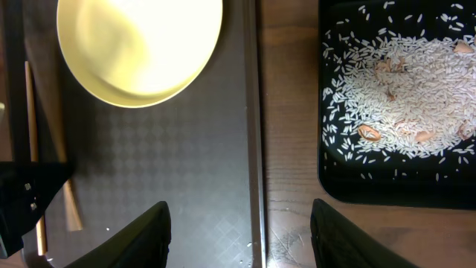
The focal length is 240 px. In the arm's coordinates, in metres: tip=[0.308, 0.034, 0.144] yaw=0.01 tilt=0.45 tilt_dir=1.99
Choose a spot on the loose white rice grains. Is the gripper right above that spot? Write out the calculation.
Loose white rice grains: pixel (401, 83)
Where the gripper would land: (264, 165)
Error right in the picture ≈ 0.121 m
Error up in the picture ≈ 0.079 m
Picture right, in the arm's axes = (cos(yaw), sin(yaw)) = (cos(0.01), sin(0.01)) = (1.000, 0.010)
Picture up, in the arm's axes = (-sin(yaw), cos(yaw)) = (-0.010, 1.000)
Move = error right × picture right + error up × picture up = 0.121 × (1.000, 0.010) + 0.079 × (-0.010, 1.000) = (0.120, 0.080) m
Goal = tip + move = (0.308, 0.034) + (0.120, 0.080) = (0.428, 0.114) m
Distance to move = √(0.120² + 0.080²) = 0.144 m
Lined up (within 0.02 m)? 0.144 ≥ 0.02, so no
